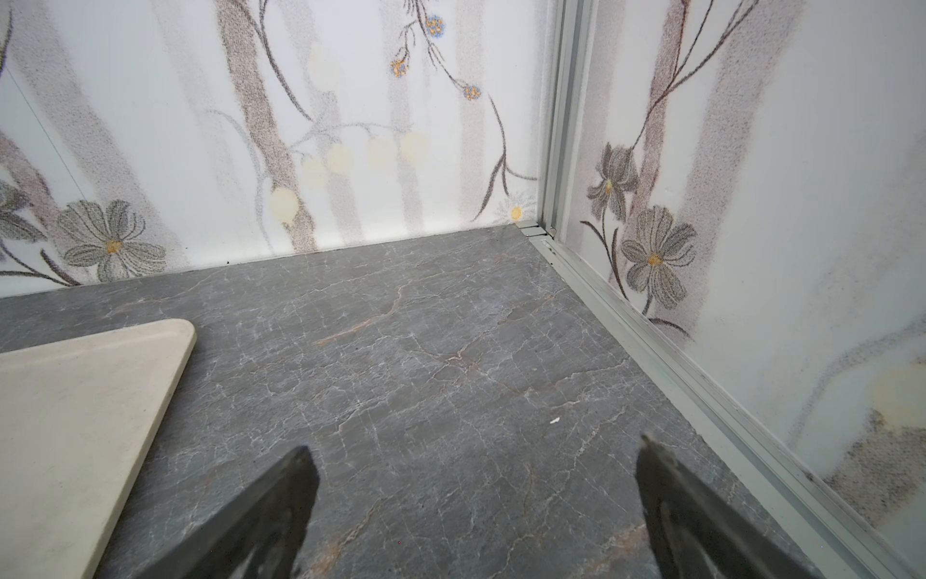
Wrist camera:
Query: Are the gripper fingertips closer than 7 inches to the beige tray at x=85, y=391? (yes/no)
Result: No
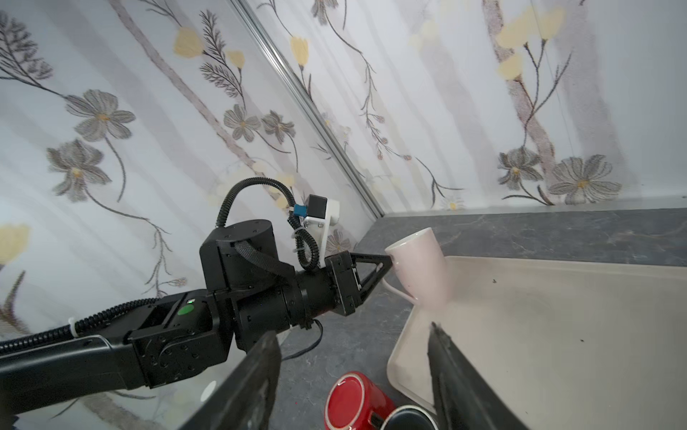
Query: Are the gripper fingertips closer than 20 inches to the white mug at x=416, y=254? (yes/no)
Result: Yes
